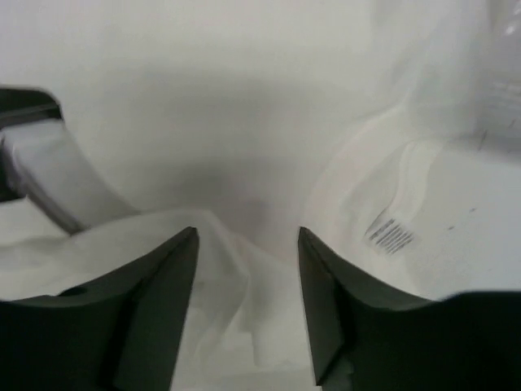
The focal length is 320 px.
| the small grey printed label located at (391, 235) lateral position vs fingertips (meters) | 0.103 to the right |
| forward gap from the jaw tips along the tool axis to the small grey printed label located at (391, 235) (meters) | 0.049 |
